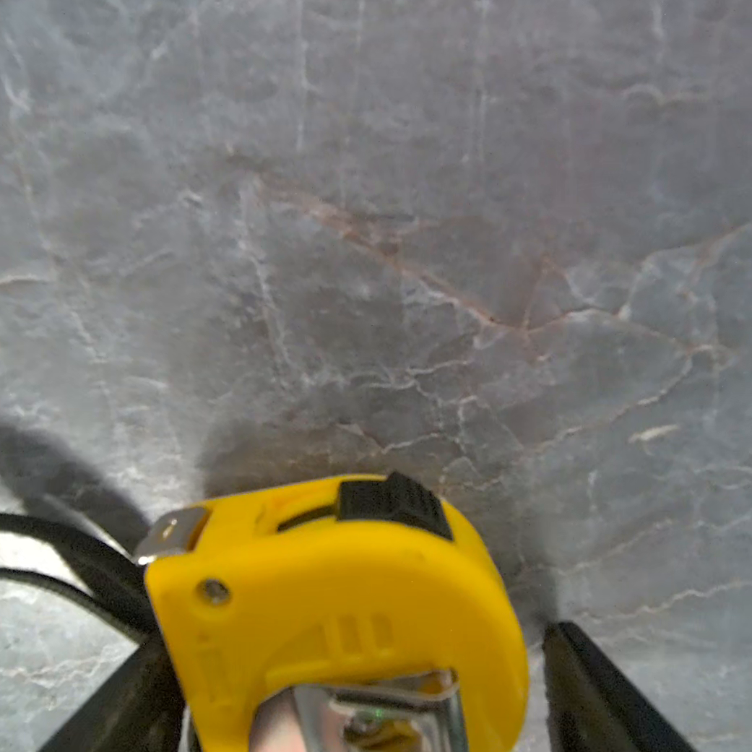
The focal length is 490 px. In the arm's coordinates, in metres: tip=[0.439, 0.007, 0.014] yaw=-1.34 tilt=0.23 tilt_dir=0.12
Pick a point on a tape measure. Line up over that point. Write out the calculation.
Tape measure: at (339, 623)
Spot straight below the gripper: (364, 670)
Error right in the image ≈ -0.004 m
Error up in the image ≈ 0.025 m
Image right, in the arm's axes = (cos(yaw), sin(yaw)) = (cos(-1.34), sin(-1.34)) = (0.229, -0.973)
Image up, in the arm's axes = (-sin(yaw), cos(yaw)) = (0.973, 0.229)
Move = error right · image right + error up · image up = -0.004 · (0.229, -0.973) + 0.025 · (0.973, 0.229) = (0.023, 0.010) m
New position = tip + move = (0.439, 0.007) + (0.023, 0.010) = (0.462, 0.017) m
Distance to move = √(0.023² + 0.010²) = 0.025 m
Lined up to begin with (within 0.02 m)? 0.025 ≥ 0.02, so no
